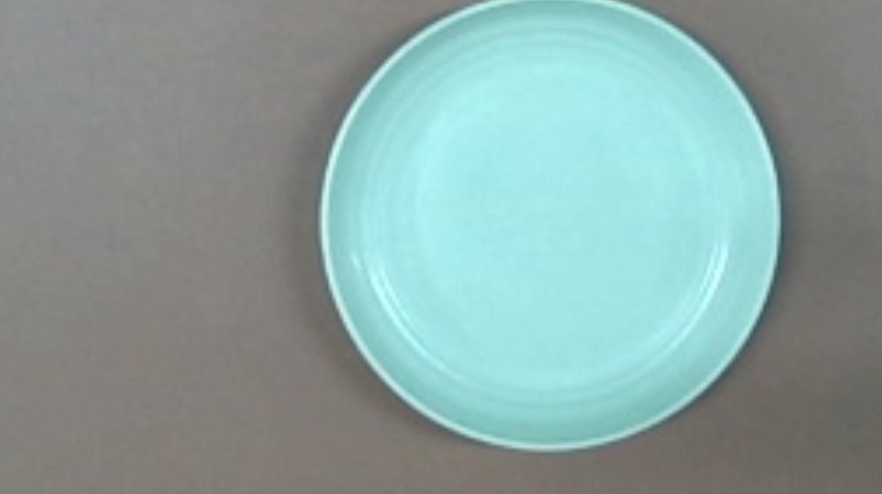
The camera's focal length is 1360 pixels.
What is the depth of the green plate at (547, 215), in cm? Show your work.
Physical size ≈ 19.8 cm
Edges: (323, 222), (778, 222)
Size in the image = 778 − 323 = 455 px
Depth = focal length × physical size / size in the image = 1360 × 19.8 / 455 = 59.2 cm
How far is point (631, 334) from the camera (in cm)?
61.3
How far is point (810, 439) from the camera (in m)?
0.625
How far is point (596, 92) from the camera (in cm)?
60.5
